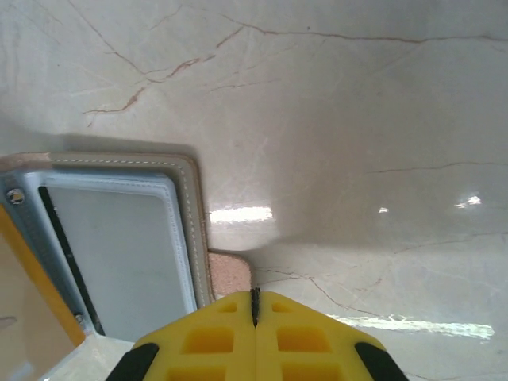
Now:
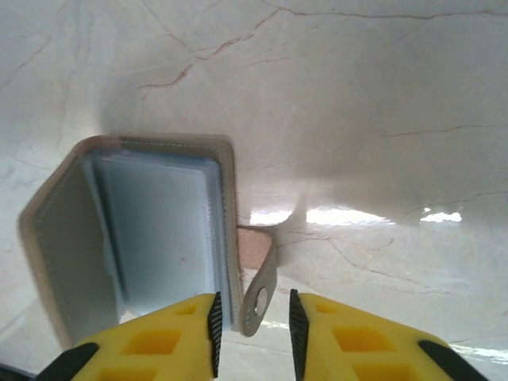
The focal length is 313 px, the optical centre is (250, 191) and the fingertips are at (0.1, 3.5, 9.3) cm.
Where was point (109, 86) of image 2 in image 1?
[48, 110]
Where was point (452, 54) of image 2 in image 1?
[447, 83]
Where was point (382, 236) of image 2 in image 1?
[369, 276]
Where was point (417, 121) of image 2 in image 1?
[407, 156]
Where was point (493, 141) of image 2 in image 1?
[490, 180]
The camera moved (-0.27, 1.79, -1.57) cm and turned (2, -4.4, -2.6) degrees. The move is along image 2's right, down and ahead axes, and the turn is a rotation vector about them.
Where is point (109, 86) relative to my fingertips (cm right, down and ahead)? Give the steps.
Same point in image 1: (48, 110)
Lens distortion: small
With the camera's turn undone = (48, 110) rotated by (-2, 4.4, 2.6) degrees = (85, 117)
Shift in y = 117 - 86 = 31 px
Pixels from centre = 117 - 191 = -74 px
Depth = (focal length × move down - pixels from centre × move ahead) / shift = (313 × 1.79 - (-74) × (-1.57)) / 31 = (560.27 - 116.18) / 31 = 444.09 / 31 = 14.3 cm
Right of the camera = (x - centre x) × depth / focal length = (109 - 250) × 14.3 / 313 = -6.4 cm
Down from the camera = (y - centre y) × depth / focal length = (86 - 191) × 14.3 / 313 = -4.8 cm
Offset = (right, down, depth) - fingertips = (-6.4, -4.8, 14.3) - (0.1, 3.5, 9.3) = (-6.5, -8.3, 5.0) cm
Would closing now pinch that exact spot? no
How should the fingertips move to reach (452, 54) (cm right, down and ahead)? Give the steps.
Same point in image 1: (447, 83)
Lens distortion: small
With the camera's turn undone = (447, 83) rotated by (-2, 4.4, 2.6) degrees = (485, 100)
Shift in y = 100 - 54 = 46 px
Pixels from centre = 100 - 191 = -91 px
Depth = (focal length × move down - pixels from centre × move ahead) / shift = (313 × 1.79 - (-91) × (-1.57)) / 46 = (560.27 - 142.87) / 46 = 417.4 / 46 = 9.1 cm
Right of the camera ≈ 6.0 cm
Down from the camera ≈ -4.0 cm
Offset = (right, down, depth) - fingertips = (6.0, -4.0, 9.1) - (0.1, 3.5, 9.3) = (5.9, -7.5, -0.2) cm
Would closing now pinch that exact spot? no
